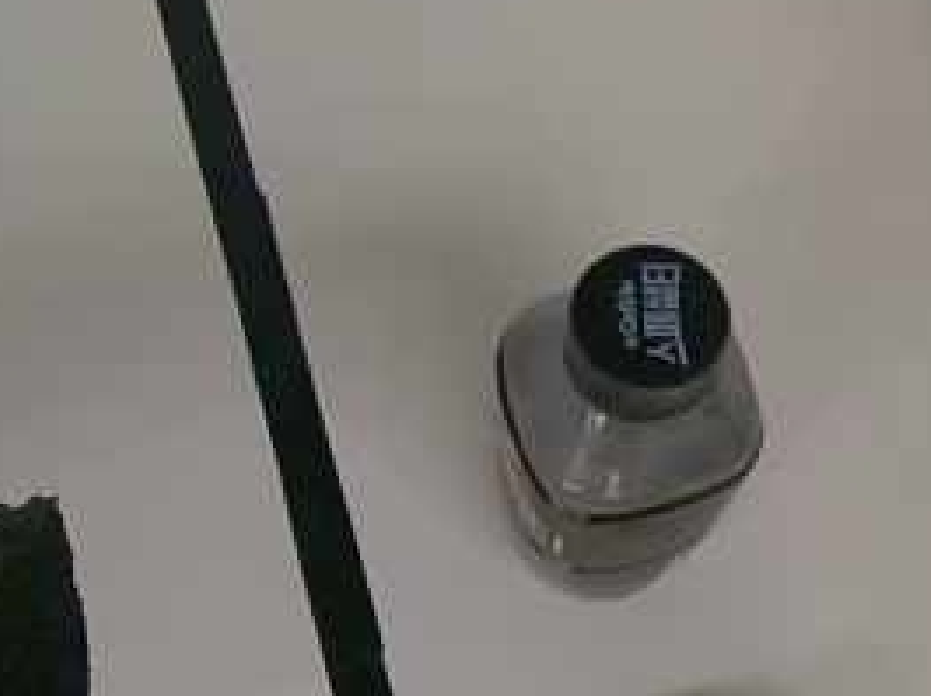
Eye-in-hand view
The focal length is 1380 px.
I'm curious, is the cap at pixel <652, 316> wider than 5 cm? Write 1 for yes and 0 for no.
0
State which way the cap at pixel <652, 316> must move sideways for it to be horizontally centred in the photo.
left
